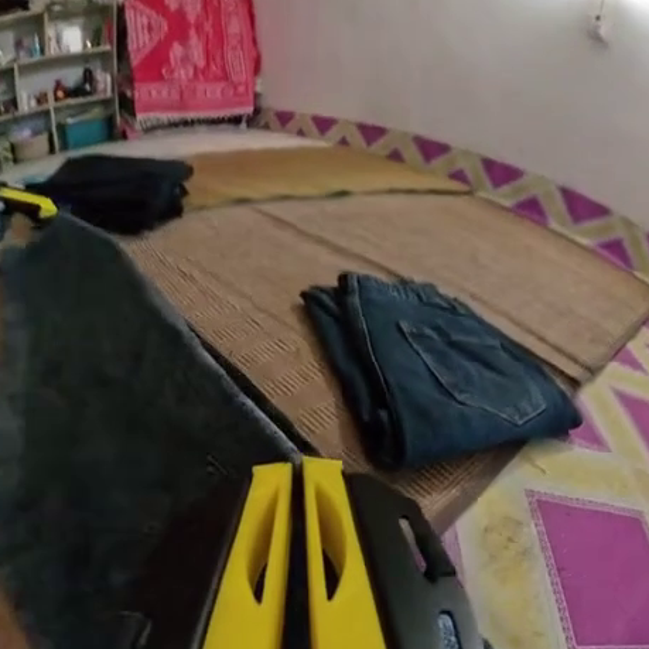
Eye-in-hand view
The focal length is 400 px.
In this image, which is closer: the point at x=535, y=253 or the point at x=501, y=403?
Looks like the point at x=501, y=403.

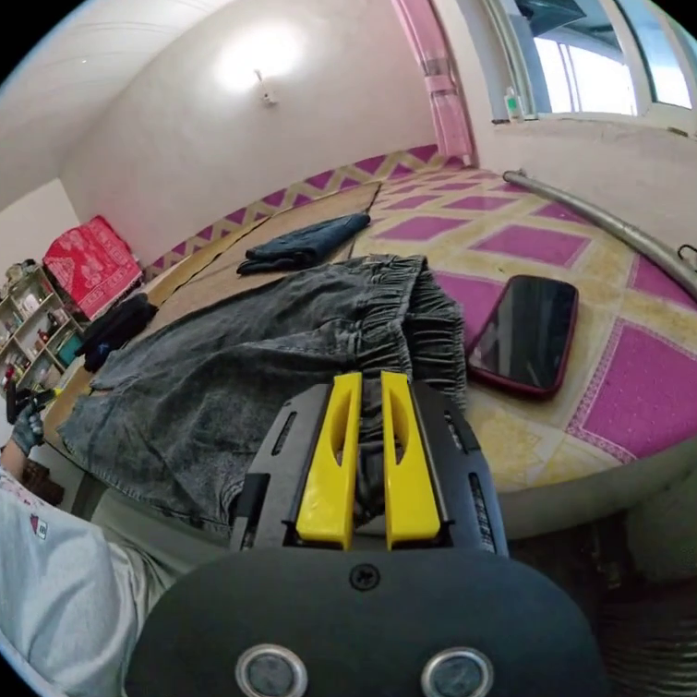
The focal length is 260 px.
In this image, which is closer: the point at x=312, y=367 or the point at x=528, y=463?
Looks like the point at x=528, y=463.

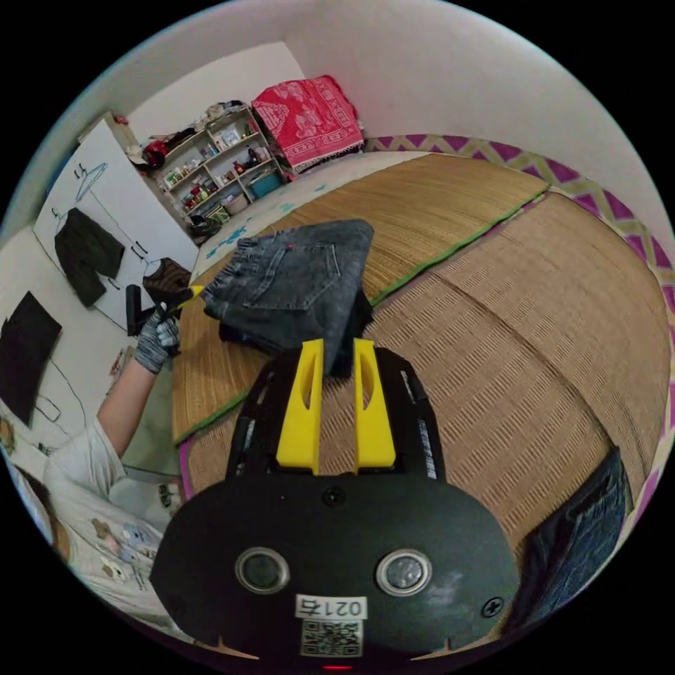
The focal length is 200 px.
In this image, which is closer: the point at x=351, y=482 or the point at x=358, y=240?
Looks like the point at x=351, y=482.

